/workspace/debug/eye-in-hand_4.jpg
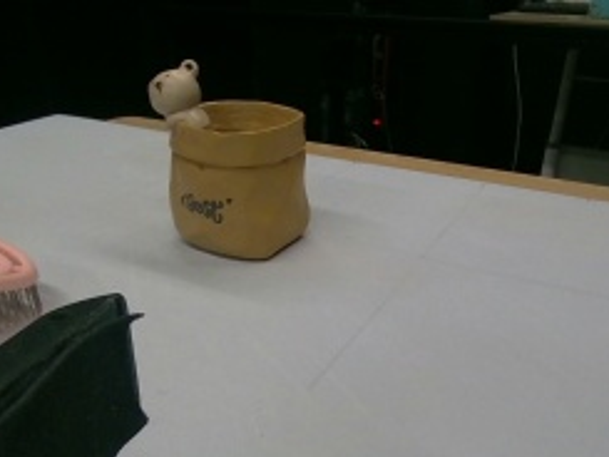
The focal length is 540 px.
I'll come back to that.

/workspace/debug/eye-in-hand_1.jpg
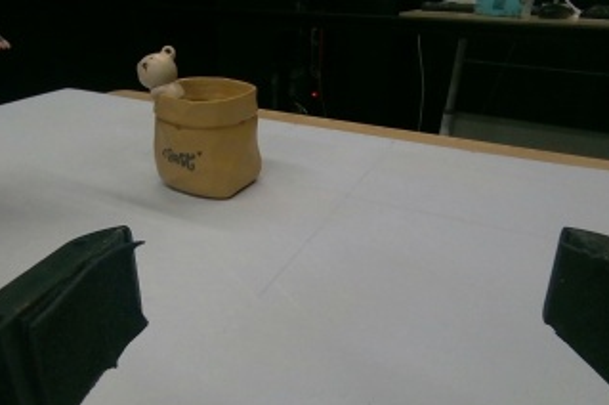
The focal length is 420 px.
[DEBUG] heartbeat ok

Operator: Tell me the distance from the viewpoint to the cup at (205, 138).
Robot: ~29.6 centimeters.
